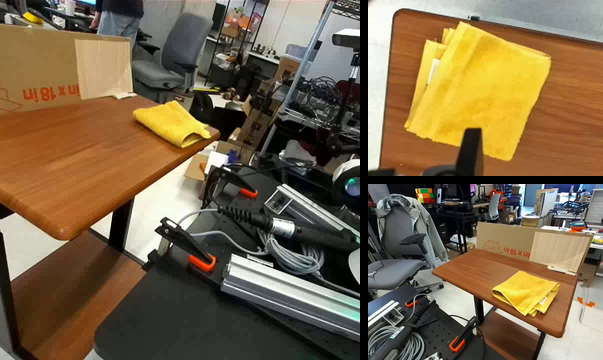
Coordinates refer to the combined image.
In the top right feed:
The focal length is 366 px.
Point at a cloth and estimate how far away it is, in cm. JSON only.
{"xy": [485, 87], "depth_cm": 52.1}
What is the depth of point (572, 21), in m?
1.191
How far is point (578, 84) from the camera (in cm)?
54.5
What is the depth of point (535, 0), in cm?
117.3
